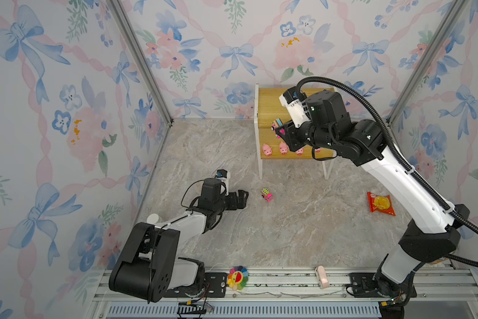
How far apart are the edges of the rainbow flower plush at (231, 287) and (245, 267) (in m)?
0.07
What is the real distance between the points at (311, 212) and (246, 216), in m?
0.26
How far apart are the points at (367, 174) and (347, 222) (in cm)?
25.0
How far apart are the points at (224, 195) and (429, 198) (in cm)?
59.4
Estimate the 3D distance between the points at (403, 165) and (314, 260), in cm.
53.0
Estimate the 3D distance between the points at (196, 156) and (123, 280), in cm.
68.8
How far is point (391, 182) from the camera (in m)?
0.44
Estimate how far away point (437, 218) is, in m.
0.41
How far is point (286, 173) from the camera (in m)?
1.03
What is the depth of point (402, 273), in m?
0.59
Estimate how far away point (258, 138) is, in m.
0.79
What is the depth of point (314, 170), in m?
1.04
